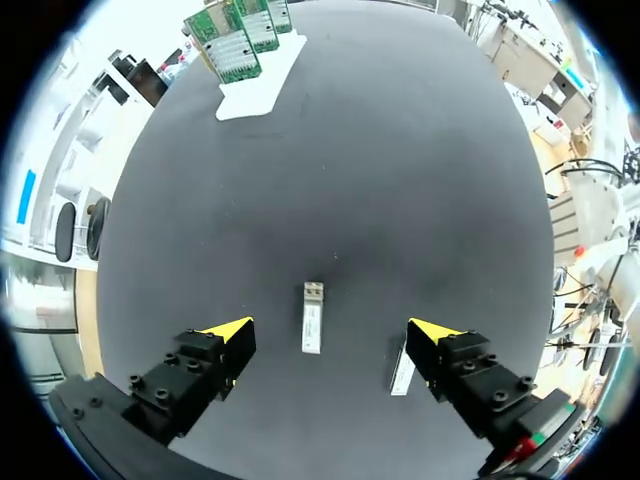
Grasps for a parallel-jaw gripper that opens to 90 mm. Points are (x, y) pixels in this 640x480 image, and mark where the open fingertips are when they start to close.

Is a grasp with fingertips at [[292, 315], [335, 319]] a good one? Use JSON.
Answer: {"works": true}

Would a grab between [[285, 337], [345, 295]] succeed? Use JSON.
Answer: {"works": false, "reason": "slips"}

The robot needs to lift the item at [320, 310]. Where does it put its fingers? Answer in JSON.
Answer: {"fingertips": [[290, 316], [337, 319]]}

